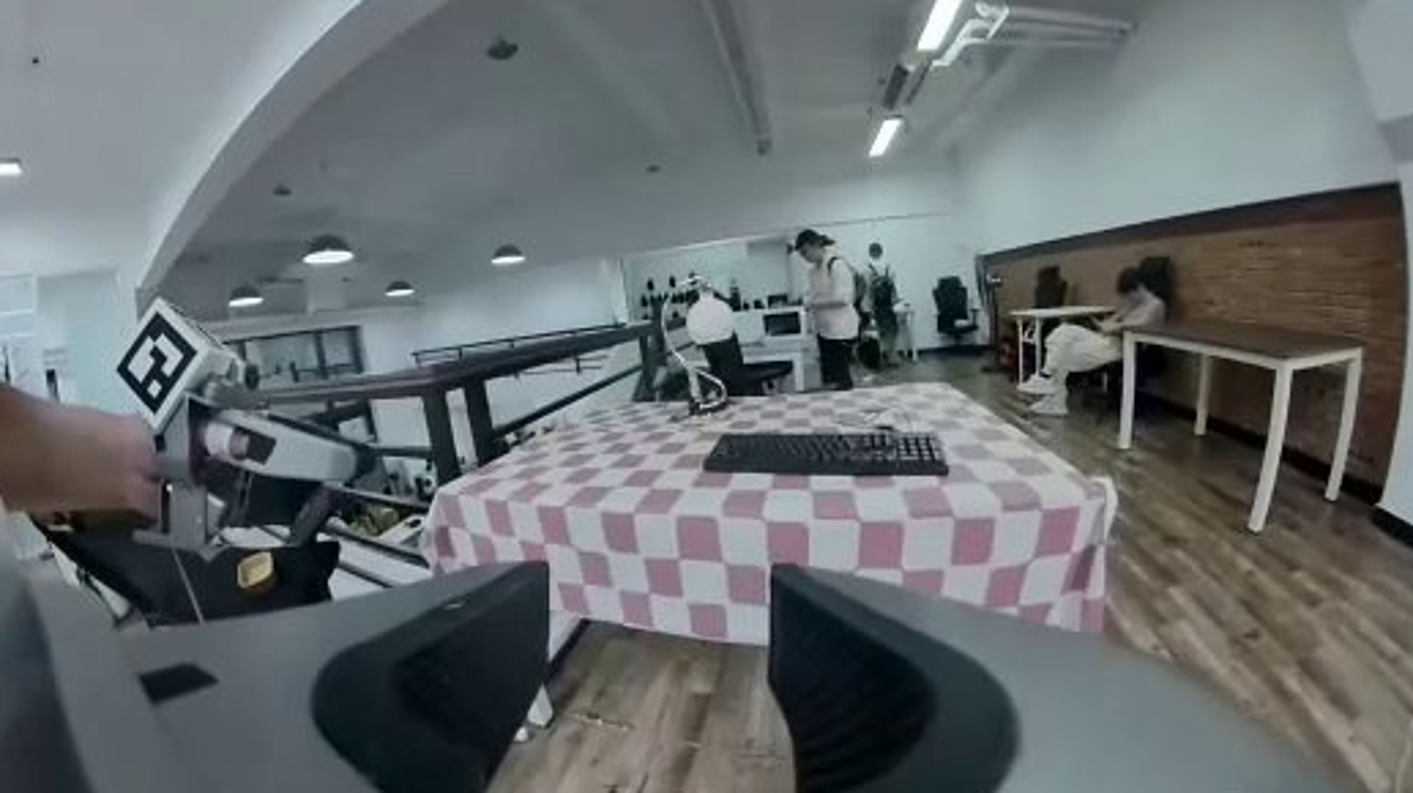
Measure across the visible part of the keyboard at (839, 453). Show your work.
True size ≈ 43.0 cm
Opposite edges: (711, 453), (944, 453)
Apparent size = 944 − 711 = 233 px
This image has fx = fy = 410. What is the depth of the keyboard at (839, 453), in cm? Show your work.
Distance = focal length × true size / apparent size = 410 × 43.0 / 233 = 75.7 cm
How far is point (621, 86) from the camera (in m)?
3.63
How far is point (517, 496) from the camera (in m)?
0.77
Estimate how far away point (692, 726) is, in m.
0.90
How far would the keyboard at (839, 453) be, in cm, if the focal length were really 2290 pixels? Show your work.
Distance = focal length × true size / apparent size = 2290 × 43.0 / 233 = 422.6 cm
